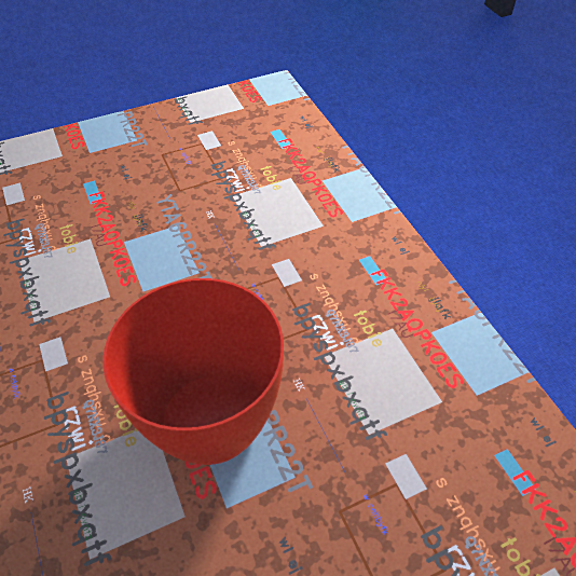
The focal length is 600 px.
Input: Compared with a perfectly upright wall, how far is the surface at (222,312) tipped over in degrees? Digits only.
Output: 8
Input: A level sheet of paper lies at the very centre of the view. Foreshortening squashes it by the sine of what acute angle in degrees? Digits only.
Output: 52
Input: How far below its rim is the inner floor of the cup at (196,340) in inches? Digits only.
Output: 3
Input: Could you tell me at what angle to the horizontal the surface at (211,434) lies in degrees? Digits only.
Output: 88
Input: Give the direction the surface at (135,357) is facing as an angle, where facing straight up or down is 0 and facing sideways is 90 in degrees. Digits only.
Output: 81
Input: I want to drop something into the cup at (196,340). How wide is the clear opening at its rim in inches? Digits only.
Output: 3
